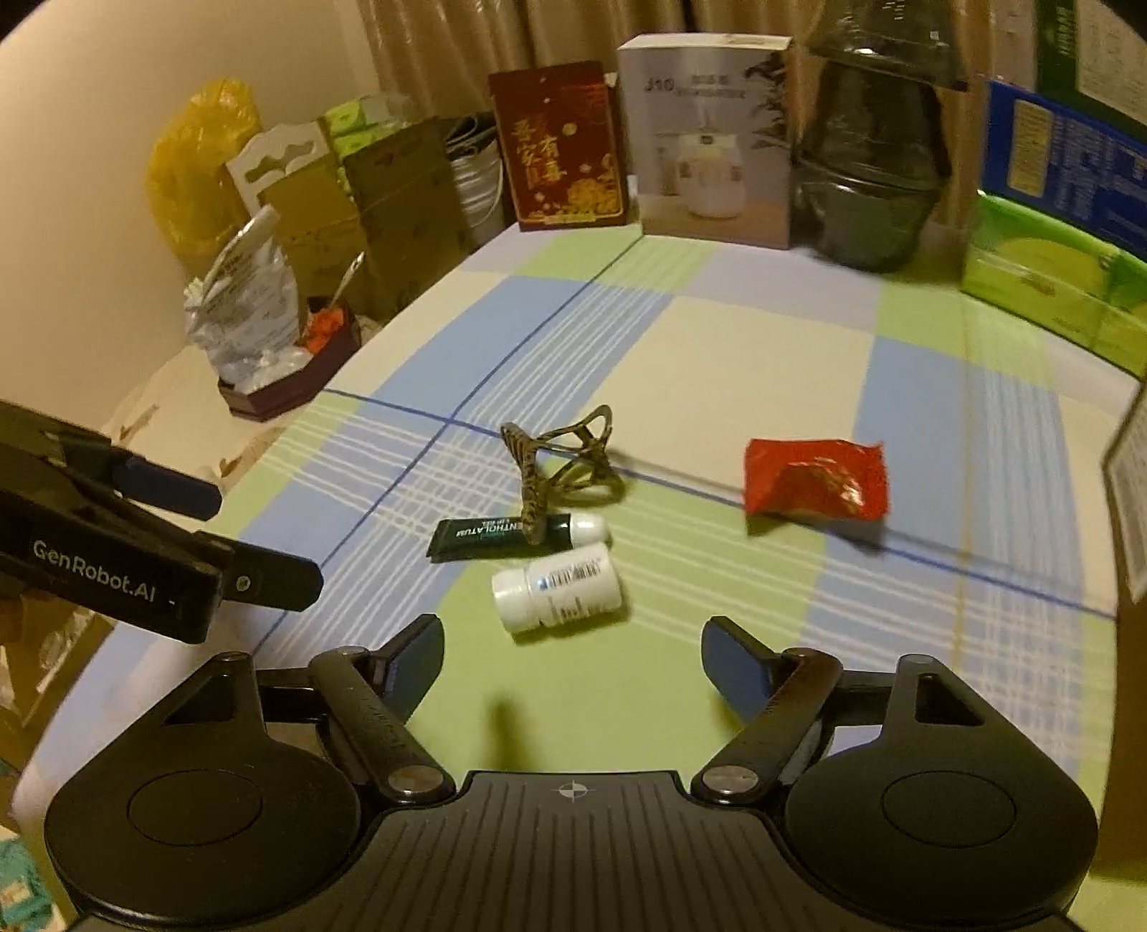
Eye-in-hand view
With respect to the brown cardboard box at 403,218, where is the small white plastic bottle in depth from the camera: closer or farther? Closer.
which way would the red snack packet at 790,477 have to go, left or right, to be in the middle of the frame horizontally? Left.
Which horizontal direction does the brown cardboard box at 403,218 take toward the red snack packet in this image, right or left? Right.
Hey, quick question: would the small white plastic bottle be too wide for the gripper if the fingers open to 1.4 cm? Yes.
To put the red snack packet where the small white plastic bottle is, should it go right or left in the photo? Left.
Does the red snack packet have to move farther from or closer to the camera to get to the brown cardboard box at 403,218? Farther.
With the brown cardboard box at 403,218 as the reference, is the small white plastic bottle down or up on screen? Down.
